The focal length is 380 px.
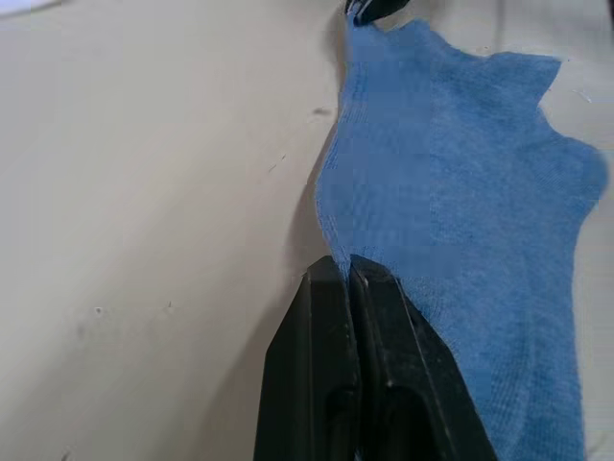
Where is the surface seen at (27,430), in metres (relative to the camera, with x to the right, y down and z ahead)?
(-0.063, 0.046, 0.087)

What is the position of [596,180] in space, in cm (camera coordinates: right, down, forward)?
(12.7, -2.1, 16.5)

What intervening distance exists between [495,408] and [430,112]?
0.381 ft

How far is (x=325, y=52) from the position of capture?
0.20m

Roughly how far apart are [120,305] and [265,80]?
0.384 feet

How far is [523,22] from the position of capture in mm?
281

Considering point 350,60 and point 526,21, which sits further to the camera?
point 526,21

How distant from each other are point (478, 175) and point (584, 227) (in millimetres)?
53

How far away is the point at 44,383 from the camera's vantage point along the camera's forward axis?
0.09 m

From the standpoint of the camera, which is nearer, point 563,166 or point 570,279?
point 570,279

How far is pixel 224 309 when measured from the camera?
111 mm

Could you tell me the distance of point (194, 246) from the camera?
0.12m

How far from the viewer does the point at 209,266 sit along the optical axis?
0.12m

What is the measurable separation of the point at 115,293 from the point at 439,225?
0.327ft

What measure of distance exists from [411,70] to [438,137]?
45mm

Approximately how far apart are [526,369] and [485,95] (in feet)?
0.42

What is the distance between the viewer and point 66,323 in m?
0.10

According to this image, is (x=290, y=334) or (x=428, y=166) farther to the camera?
(x=428, y=166)

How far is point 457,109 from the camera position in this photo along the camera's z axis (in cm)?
16.6

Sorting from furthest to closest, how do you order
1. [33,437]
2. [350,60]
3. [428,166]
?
[350,60] > [428,166] > [33,437]

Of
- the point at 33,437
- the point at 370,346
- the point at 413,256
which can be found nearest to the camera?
the point at 370,346

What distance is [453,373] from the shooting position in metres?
0.06

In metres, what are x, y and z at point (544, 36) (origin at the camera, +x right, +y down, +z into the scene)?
(0.174, -0.140, 0.275)
